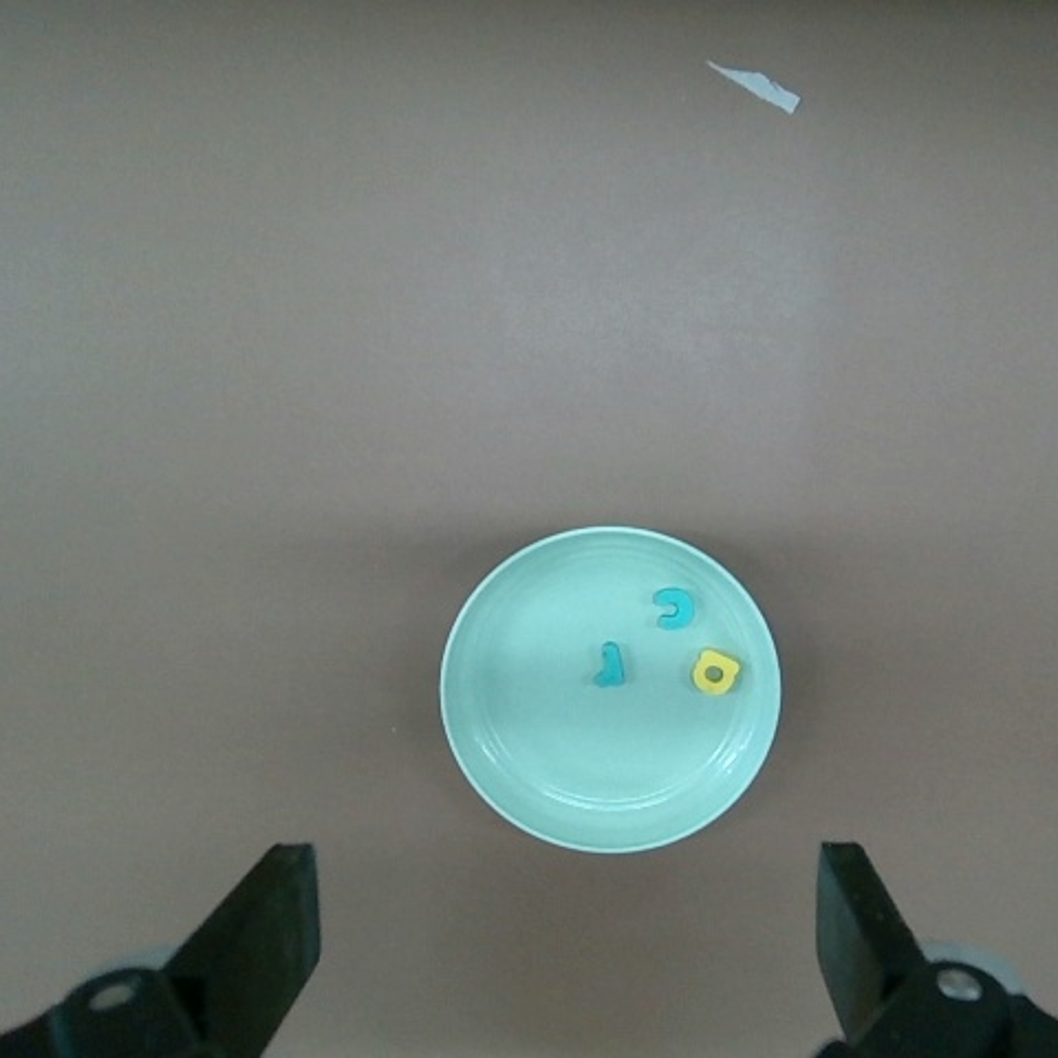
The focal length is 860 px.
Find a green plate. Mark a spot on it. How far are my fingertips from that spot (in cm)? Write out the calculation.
Where the fingertips would meet: at (570, 861), depth ≈ 16.4 cm
Green plate: at (624, 765), depth ≈ 52.1 cm
Forward = object depth - fingertip depth = 52.1 - 16.4 = 35.7 cm
Right of the fingertips ≈ 1.1 cm
Down from the fingertips ≈ 7.6 cm
Straight-line distance = √(forward² + right² + down²) = √(35.7² + 1.1² + 7.6²) = 36.5 cm
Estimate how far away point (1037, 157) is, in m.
0.475
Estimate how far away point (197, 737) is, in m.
0.524
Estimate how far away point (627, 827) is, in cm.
51.4
